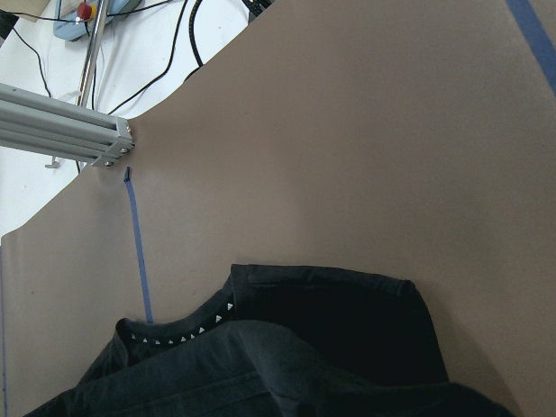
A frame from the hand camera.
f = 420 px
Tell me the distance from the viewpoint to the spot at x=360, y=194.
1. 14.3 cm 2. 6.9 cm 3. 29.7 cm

3

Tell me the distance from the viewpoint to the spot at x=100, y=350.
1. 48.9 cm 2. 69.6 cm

1

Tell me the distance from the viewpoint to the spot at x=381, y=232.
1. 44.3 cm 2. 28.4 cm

2

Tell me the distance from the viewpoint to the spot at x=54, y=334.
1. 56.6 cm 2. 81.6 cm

1

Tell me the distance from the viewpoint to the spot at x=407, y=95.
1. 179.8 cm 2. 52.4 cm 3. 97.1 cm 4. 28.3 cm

4

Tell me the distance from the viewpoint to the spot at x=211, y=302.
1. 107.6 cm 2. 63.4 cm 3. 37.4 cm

3

